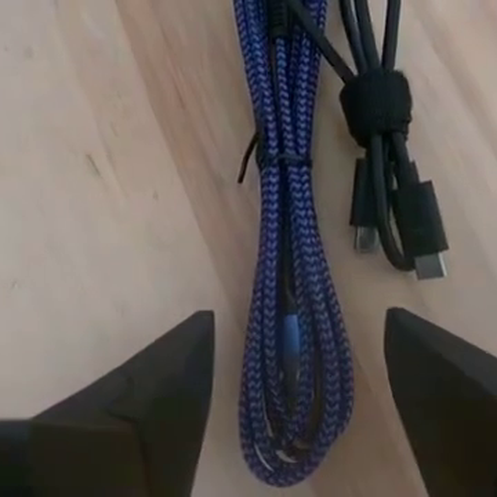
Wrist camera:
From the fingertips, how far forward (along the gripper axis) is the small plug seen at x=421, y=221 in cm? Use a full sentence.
The forward offset of the small plug seen at x=421, y=221 from the gripper's fingertips along the gripper's pointing direction is 1.8 cm.
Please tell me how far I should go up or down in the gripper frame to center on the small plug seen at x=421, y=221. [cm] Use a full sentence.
In the gripper's frame, the small plug seen at x=421, y=221 sits relative to its pointing line, up or down, at 2.2 cm up.
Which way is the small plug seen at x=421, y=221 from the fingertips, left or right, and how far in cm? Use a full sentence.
Measured left/right from the fingertips, the small plug seen at x=421, y=221 sits 3.2 cm right.
